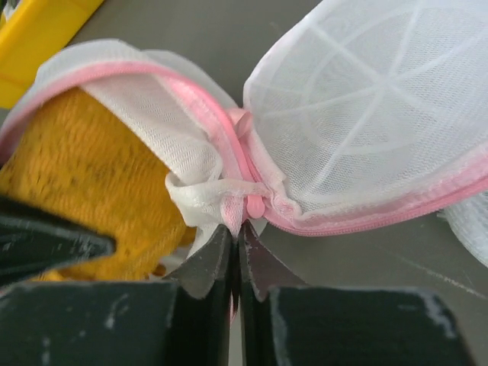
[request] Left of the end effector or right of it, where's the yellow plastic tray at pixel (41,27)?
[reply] left
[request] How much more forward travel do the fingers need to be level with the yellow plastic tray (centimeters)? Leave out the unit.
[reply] 25.2
